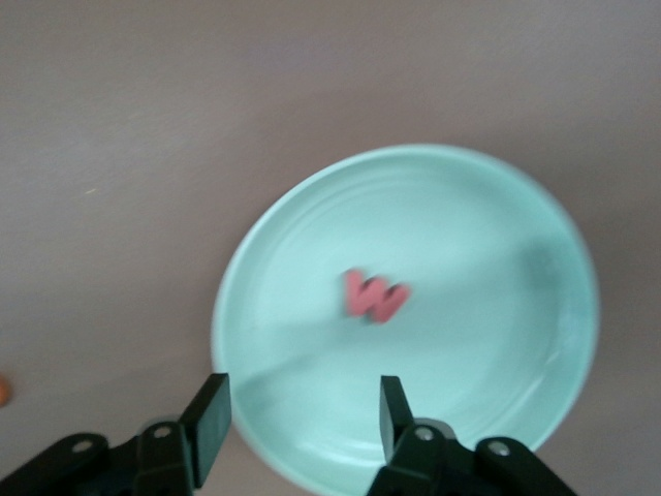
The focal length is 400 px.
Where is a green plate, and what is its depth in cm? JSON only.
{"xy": [490, 341], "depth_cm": 22.9}
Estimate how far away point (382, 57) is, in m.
0.20
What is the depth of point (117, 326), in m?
0.22
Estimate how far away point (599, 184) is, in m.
0.22
